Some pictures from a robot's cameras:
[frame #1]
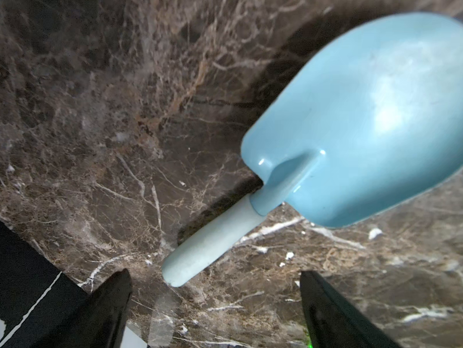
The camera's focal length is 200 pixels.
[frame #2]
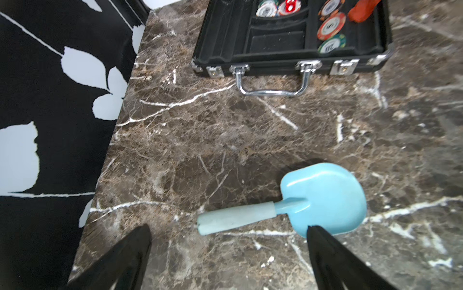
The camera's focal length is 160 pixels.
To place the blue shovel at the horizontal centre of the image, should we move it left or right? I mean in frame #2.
left
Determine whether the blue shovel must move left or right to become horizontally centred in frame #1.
left
